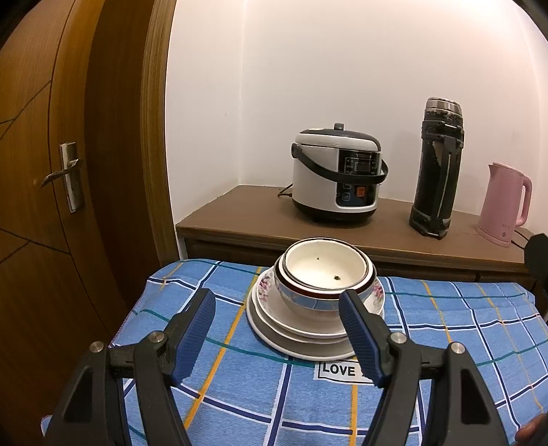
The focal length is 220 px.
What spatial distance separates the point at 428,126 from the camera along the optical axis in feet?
1.267

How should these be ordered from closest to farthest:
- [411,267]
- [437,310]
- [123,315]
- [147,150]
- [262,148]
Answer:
[437,310]
[147,150]
[411,267]
[123,315]
[262,148]

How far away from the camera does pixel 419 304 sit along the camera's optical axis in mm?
292

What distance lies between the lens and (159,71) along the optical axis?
0.306m

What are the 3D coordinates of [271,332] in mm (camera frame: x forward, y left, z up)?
(240, 4, -129)

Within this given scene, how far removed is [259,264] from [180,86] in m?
0.419

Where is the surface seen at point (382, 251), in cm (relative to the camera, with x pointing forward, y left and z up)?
(38.2, -20.6, -5.2)

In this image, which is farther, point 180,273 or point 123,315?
point 123,315

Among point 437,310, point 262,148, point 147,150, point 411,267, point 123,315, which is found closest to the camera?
point 437,310

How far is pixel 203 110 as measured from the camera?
1.628 feet

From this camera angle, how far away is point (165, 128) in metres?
0.367

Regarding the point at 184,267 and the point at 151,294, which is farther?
the point at 184,267

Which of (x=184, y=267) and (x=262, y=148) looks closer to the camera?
(x=184, y=267)

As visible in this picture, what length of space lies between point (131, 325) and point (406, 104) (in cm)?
93.0

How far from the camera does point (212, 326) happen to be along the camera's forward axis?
263 millimetres

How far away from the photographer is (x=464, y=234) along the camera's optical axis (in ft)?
1.492

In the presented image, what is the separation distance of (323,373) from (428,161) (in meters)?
0.483

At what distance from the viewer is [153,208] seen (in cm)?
37.6

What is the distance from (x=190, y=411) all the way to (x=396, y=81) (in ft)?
3.073

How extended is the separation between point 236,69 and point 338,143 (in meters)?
0.501

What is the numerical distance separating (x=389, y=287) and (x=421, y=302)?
0.066 meters

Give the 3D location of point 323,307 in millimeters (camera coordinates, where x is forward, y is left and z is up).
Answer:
(218, -52, -88)

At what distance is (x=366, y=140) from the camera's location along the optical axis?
401 mm
